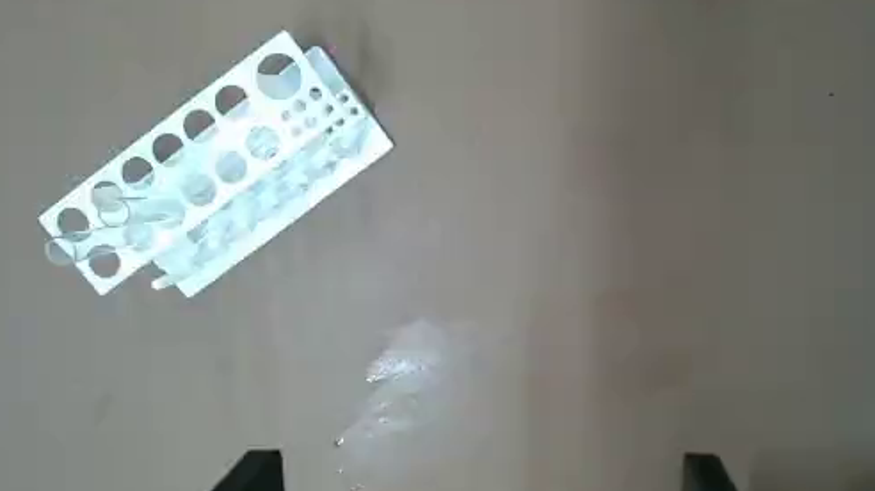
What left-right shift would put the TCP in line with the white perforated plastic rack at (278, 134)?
left: 166 millimetres
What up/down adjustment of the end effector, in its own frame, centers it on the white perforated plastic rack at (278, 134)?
up: 83 millimetres
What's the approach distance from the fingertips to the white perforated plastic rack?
326 millimetres
